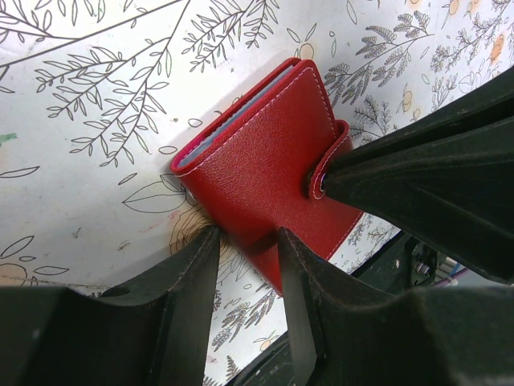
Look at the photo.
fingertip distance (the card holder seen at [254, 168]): 1.4 inches
